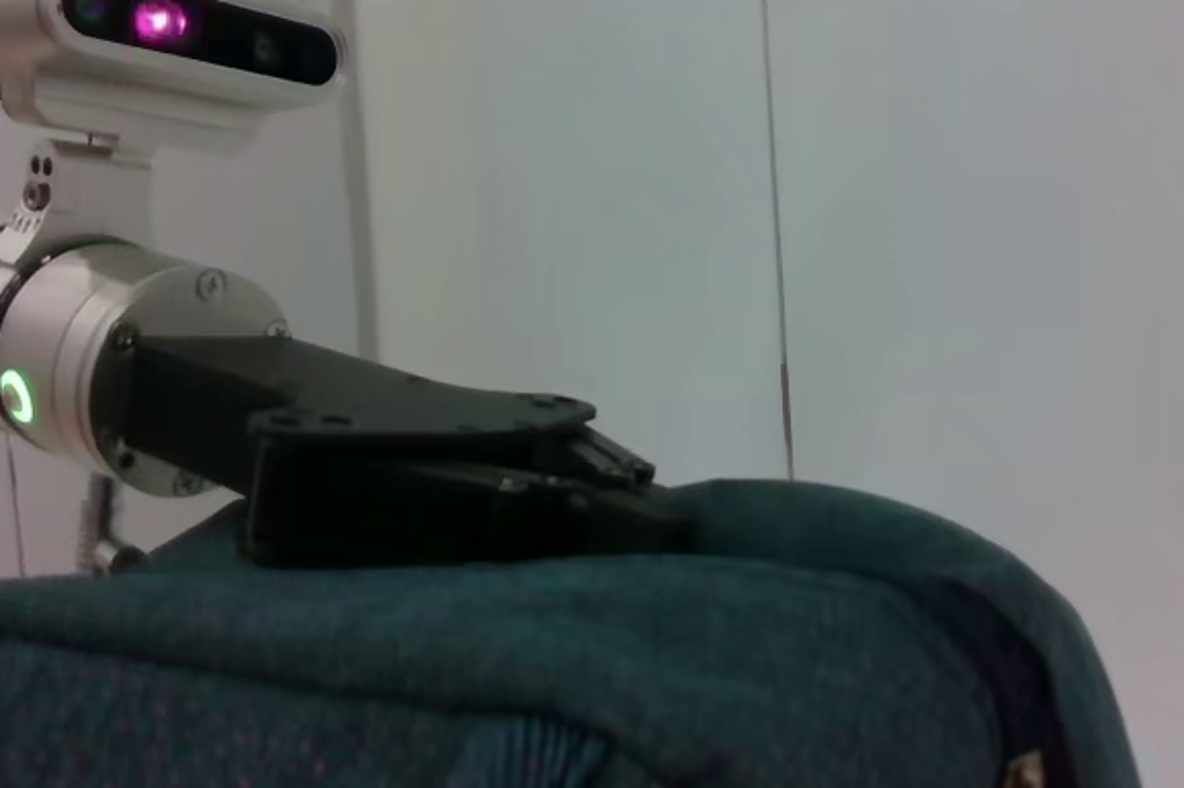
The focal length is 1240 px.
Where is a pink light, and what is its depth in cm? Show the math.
Pixel: (158, 19)
Edges: (134, 20), (187, 20)
Apparent size = 187 - 134 = 53 px
True size: about 1.3 cm
Depth = focal length * true size / apparent size = 1240 * 1.3 / 53 = 30.4 cm
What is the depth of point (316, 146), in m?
1.285
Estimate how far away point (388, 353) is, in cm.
121.9
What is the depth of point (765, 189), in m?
0.653
